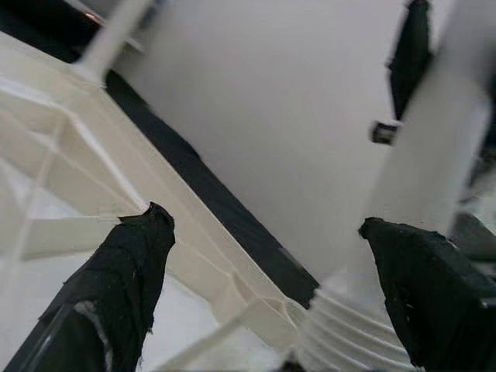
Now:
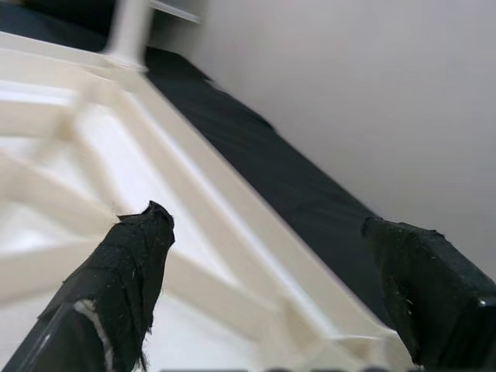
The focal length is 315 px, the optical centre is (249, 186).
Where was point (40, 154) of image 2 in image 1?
[44, 146]
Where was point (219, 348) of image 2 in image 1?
[190, 299]
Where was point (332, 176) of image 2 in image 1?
[246, 201]
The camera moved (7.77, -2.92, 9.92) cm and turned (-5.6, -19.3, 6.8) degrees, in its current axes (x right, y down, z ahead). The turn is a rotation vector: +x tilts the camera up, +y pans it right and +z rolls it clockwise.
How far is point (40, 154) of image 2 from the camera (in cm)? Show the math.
Same point in image 1: (44, 146)
Lens distortion: small
Corrected for the turn = (44, 146) rotated by (5.6, 19.3, -6.8) degrees = (166, 138)
Disparity in x = 166 - 40 = 126 px
Pixels from centre = 166 - 249 = -83 px
Depth = (focal length * move right - pixels from centre * move ahead) / disparity = (315 * 7.77 - (-83) * 9.92) / 126 = (2447.55 - (-823.36)) / 126 = 3270.91 / 126 = 26.0 cm
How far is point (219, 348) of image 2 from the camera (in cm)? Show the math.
Same point in image 1: (190, 299)
Lens distortion: small
Corrected for the turn = (190, 299) rotated by (5.6, 19.3, -6.8) degrees = (309, 265)
Disparity in x = 309 - 219 = 90 px
Pixels from centre = 309 - 249 = 60 px
Depth = (focal length * move right - pixels from centre * move ahead) / disparity = (315 * 7.77 - 60 * 9.92) / 90 = (2447.55 - 595.2) / 90 = 1852.35 / 90 = 20.6 cm
